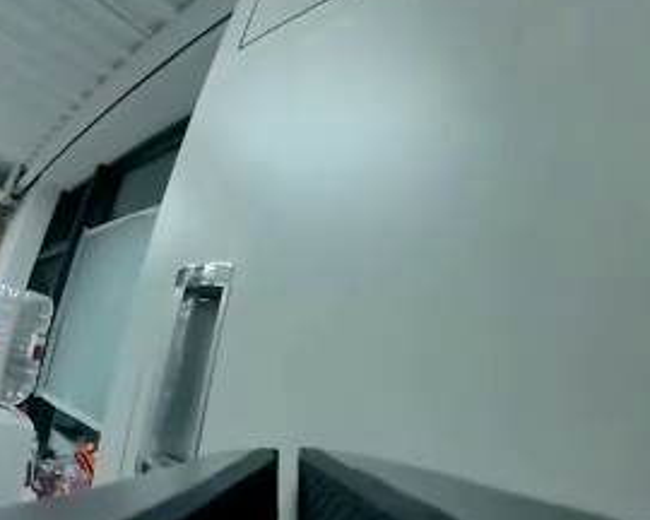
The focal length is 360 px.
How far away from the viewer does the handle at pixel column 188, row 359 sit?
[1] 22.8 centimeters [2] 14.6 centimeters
2
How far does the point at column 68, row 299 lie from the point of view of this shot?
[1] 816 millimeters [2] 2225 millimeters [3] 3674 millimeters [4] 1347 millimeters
2
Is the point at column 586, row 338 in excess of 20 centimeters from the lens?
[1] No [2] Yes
1
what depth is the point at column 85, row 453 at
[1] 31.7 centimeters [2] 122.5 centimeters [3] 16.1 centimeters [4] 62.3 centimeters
2
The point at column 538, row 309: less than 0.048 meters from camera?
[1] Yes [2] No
2
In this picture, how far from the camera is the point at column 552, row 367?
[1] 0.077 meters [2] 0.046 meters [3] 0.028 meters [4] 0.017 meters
1
